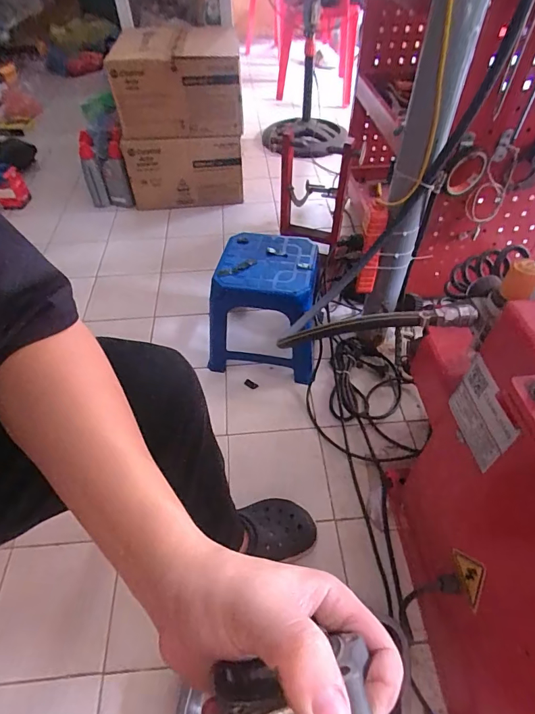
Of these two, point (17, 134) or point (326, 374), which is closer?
point (326, 374)

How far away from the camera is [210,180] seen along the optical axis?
60.71 inches

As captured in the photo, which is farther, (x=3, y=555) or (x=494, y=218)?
(x=494, y=218)

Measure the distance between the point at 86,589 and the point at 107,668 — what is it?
0.130m

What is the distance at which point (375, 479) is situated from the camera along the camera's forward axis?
821 mm

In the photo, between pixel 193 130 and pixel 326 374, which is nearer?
pixel 326 374

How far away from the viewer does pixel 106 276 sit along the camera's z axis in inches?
51.22

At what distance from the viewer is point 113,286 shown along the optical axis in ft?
4.177

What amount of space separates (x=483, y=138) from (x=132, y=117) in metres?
1.108

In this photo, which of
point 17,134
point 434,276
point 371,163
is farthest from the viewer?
point 17,134

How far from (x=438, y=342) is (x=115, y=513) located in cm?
52.6

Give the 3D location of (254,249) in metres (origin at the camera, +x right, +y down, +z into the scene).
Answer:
(-0.031, -0.257, 0.961)

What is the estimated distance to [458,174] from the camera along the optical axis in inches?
32.74

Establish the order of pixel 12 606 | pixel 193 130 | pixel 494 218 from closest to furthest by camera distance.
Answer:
1. pixel 12 606
2. pixel 494 218
3. pixel 193 130

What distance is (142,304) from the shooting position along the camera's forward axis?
4.032 feet

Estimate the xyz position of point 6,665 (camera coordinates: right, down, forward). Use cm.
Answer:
(-41.8, 49.4, 64.5)

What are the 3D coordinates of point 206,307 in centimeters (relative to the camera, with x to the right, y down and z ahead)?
(-17.6, -14.3, 115.8)

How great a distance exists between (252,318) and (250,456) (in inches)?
16.15

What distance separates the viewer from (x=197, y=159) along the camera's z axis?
147.3cm

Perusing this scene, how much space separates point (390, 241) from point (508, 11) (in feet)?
1.276

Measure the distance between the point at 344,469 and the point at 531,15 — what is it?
2.729 ft

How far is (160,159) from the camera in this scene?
1466mm

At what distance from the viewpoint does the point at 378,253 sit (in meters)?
0.843
